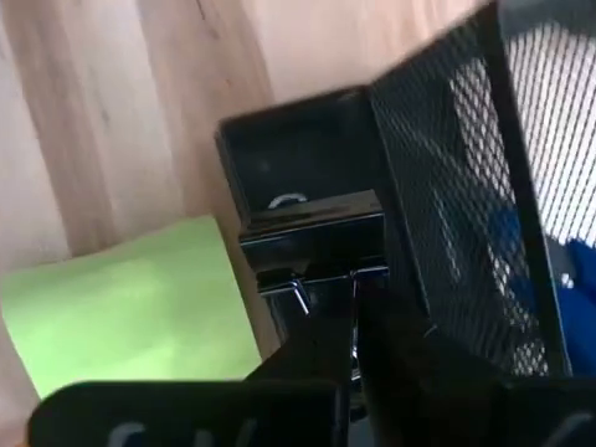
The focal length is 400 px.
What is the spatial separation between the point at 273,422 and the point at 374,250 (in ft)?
0.239

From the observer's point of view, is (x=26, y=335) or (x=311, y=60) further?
(x=311, y=60)

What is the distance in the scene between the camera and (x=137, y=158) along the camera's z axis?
154 mm

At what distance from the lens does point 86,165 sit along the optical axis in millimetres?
150

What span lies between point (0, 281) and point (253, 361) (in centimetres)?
9.7

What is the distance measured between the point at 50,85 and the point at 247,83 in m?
0.069

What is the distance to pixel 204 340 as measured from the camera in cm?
15.5

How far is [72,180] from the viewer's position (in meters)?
0.149

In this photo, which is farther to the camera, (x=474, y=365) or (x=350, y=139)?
(x=350, y=139)

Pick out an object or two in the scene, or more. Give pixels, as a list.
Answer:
- small black mesh organizer box (458, 186)
- small black binder clip (311, 242)

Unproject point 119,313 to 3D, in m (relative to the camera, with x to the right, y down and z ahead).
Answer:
(-0.061, 0.031, 0.141)

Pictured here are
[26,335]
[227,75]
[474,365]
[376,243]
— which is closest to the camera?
[474,365]

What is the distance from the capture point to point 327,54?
168 millimetres

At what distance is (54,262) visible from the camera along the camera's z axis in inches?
5.93

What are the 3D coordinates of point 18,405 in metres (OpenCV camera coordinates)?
(-0.102, 0.066, 0.151)

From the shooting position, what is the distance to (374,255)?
105mm

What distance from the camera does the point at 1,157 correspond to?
14.4cm

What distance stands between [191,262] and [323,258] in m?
0.061
